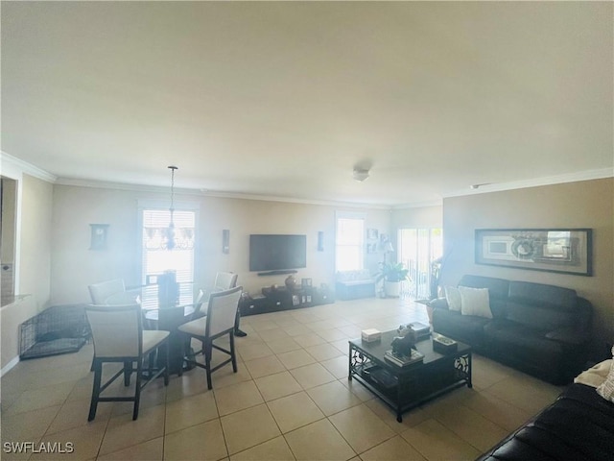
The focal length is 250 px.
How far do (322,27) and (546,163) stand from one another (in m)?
3.50

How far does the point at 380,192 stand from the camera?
536cm

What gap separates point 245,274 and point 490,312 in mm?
4606

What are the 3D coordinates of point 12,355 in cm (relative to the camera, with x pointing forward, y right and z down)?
(311, -362, 154)

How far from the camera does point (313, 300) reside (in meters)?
6.05

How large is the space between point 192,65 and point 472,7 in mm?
1308

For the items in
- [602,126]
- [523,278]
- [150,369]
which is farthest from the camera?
[523,278]

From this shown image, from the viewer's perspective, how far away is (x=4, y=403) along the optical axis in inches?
97.0

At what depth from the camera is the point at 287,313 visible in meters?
5.50

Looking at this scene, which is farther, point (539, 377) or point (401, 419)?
point (539, 377)

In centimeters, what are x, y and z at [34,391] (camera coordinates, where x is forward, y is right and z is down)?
(266, -287, 169)

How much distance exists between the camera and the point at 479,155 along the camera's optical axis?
2809mm

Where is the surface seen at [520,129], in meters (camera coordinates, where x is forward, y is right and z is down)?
(2.12, 1.79, -0.85)

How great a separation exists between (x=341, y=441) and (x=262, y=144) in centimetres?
276

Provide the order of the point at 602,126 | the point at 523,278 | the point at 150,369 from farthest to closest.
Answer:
the point at 523,278, the point at 150,369, the point at 602,126

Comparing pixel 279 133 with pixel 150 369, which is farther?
pixel 150 369

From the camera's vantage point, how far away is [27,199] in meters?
3.44

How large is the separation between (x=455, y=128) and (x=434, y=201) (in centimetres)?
465

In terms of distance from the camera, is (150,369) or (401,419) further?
(150,369)

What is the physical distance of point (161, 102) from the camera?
1740 millimetres

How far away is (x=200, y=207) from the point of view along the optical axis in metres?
5.26

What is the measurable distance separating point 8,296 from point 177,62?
3.90 m

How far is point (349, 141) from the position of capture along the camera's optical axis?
7.97 feet
